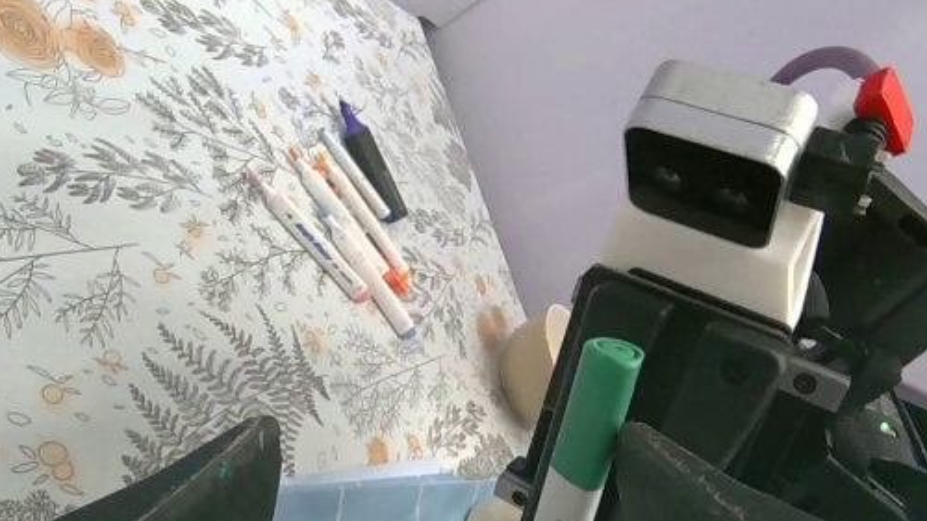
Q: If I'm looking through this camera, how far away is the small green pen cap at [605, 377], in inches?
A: 5.7 in
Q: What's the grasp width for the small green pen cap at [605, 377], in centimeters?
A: 1.2 cm
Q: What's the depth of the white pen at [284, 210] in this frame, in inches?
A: 17.4 in
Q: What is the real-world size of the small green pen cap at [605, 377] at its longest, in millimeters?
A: 31 mm
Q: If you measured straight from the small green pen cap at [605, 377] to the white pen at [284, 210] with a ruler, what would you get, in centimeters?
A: 33.9 cm
